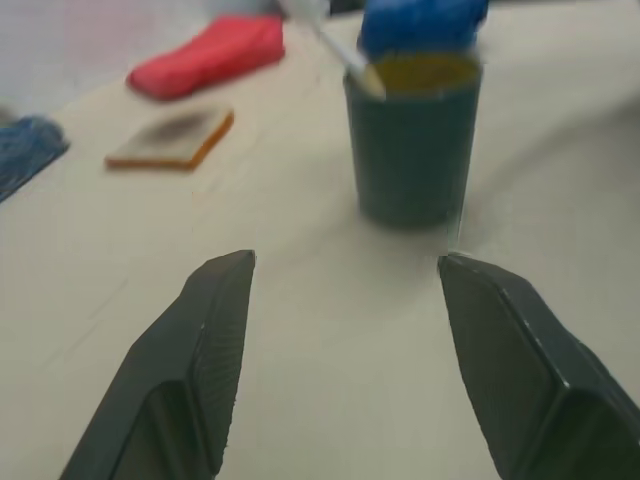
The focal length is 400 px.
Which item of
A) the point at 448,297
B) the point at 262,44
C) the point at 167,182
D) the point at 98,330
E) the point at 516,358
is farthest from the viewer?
the point at 262,44

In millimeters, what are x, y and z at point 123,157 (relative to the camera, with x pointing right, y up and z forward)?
(-209, 89, 420)

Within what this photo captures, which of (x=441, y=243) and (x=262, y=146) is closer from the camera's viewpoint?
(x=441, y=243)

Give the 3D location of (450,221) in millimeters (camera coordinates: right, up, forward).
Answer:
(89, 13, 268)

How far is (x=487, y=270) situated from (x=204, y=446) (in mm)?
62

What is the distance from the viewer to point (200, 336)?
6.4 centimetres

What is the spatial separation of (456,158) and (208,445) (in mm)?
219

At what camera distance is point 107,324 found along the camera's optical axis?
9.90 inches

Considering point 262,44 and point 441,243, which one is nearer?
point 441,243

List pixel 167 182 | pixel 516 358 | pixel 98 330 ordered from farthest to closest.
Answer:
pixel 167 182 → pixel 98 330 → pixel 516 358

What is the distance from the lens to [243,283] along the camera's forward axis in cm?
8.9

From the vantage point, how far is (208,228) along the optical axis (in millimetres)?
315

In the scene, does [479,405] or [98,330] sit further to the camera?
[98,330]

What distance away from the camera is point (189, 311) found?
69 mm

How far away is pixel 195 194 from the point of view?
14.19 inches

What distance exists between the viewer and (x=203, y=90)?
585 millimetres

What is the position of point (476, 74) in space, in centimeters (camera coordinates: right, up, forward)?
(9.0, 9.6, 22.6)

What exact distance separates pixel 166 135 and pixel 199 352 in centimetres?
43.3

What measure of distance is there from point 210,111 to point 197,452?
472 millimetres

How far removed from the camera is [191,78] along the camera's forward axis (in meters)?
0.547

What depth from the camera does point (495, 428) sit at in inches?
2.83

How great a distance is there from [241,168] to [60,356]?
0.222m
